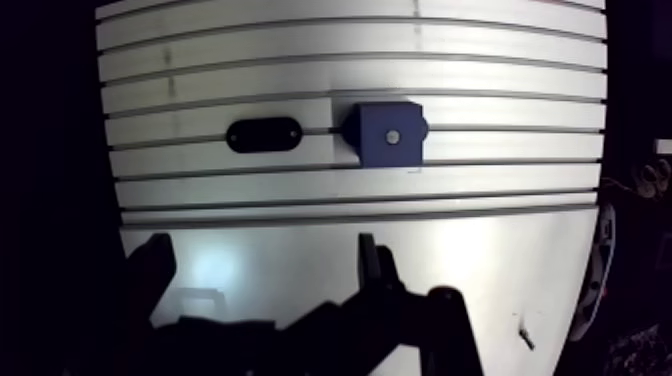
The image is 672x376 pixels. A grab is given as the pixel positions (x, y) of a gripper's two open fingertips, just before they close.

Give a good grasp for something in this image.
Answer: [[263, 111], [265, 160]]

